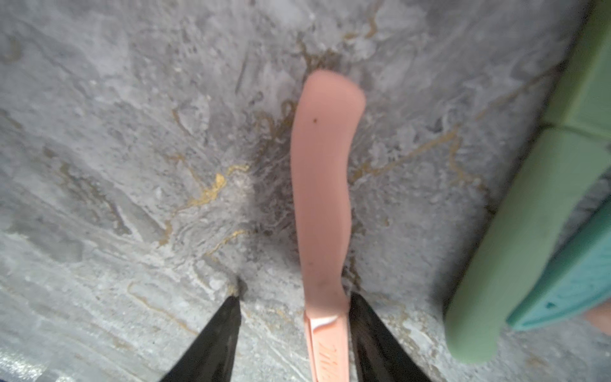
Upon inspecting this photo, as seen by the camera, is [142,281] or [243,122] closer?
[243,122]

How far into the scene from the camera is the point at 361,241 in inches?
3.25

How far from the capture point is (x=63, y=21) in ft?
0.20

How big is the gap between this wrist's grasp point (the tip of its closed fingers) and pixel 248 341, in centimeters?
4.1

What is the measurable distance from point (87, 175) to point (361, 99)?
0.10 metres

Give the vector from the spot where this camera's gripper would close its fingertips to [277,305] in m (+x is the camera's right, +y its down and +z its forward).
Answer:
(-0.009, 0.001, 0.006)

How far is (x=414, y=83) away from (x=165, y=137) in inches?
3.15

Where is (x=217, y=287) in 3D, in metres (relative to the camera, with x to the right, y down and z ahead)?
(-0.036, 0.044, 0.099)

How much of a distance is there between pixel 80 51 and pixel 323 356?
14.0cm

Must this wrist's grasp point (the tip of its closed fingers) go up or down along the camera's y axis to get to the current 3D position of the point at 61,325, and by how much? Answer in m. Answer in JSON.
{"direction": "down", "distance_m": 0.023}

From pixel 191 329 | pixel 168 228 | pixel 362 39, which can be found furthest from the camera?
pixel 191 329

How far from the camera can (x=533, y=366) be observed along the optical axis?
103 mm

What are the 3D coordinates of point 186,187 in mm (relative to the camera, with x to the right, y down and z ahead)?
(-41, 0, 80)

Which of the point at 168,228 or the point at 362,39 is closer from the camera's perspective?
the point at 362,39

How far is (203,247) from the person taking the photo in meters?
0.09

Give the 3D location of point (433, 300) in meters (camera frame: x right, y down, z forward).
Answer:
(0.059, 0.046, 0.092)

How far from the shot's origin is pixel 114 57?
0.06 m

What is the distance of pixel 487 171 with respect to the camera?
0.07m

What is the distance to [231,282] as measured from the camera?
9.7 centimetres

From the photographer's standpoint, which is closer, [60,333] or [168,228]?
[168,228]

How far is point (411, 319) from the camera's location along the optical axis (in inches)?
3.83

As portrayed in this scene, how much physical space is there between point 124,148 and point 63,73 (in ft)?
0.08

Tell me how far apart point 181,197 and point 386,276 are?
0.286 ft

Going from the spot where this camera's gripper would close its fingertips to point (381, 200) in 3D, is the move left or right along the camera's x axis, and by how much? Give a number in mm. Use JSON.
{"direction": "right", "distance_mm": 29}

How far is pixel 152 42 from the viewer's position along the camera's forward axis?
0.06 metres

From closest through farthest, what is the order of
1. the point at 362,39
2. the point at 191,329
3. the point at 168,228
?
1. the point at 362,39
2. the point at 168,228
3. the point at 191,329

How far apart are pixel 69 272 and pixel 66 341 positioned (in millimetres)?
60
